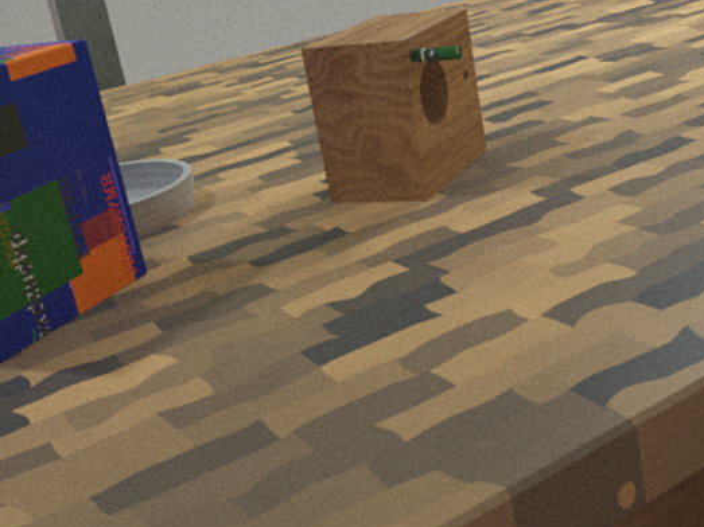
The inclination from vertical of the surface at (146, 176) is 7 degrees.
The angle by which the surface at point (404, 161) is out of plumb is 0 degrees.
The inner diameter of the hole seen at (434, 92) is 0.03 m.
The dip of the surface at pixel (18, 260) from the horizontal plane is 90 degrees.
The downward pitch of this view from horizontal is 21 degrees.
